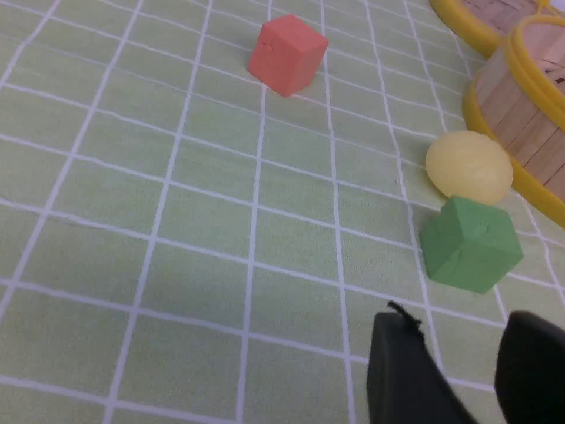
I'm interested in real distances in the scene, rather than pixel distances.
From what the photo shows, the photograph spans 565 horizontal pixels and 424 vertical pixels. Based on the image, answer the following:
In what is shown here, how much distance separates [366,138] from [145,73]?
151 millimetres

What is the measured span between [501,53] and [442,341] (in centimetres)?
24.7

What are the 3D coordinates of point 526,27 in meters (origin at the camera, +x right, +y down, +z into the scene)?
(0.191, -0.145, 0.434)

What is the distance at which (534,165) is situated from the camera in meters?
0.376

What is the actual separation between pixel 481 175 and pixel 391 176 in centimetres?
5.3

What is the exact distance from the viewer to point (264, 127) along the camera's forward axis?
33.0cm

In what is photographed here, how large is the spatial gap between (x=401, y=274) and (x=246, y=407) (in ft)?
0.397

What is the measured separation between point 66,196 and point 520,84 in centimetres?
30.8

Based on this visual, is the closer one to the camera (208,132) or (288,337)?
(288,337)

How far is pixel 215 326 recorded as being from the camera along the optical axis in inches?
8.77

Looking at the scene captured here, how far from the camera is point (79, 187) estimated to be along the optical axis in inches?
9.63

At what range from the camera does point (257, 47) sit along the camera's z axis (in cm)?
35.2

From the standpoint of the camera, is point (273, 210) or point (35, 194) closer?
point (35, 194)

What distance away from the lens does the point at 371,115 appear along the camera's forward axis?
0.386m

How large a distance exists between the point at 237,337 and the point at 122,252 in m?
0.063

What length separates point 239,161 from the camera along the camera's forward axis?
0.985 feet

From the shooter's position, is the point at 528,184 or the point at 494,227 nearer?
the point at 494,227

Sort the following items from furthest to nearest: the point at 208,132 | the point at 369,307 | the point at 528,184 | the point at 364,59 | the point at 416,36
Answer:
the point at 416,36
the point at 364,59
the point at 528,184
the point at 208,132
the point at 369,307

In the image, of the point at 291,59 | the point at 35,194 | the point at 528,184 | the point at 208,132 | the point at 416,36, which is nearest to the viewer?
the point at 35,194

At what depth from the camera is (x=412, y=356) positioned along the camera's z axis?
0.097 m

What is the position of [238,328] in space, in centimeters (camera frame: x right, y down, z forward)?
(-1.9, 5.0, 22.7)

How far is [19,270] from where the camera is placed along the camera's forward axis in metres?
0.206

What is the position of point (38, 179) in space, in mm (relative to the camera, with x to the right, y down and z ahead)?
(-112, -15, 239)
